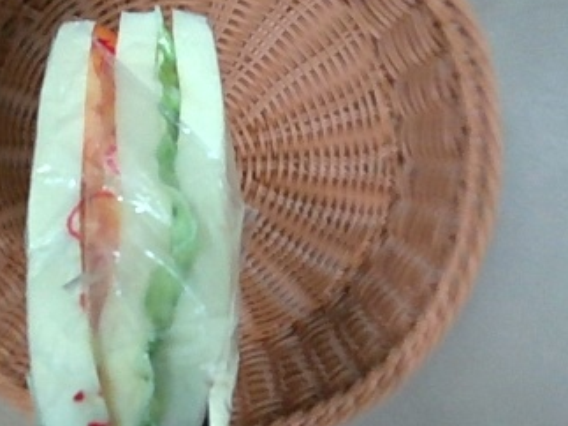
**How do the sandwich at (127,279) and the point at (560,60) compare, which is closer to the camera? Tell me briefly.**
The sandwich at (127,279), I think.

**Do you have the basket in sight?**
Yes.

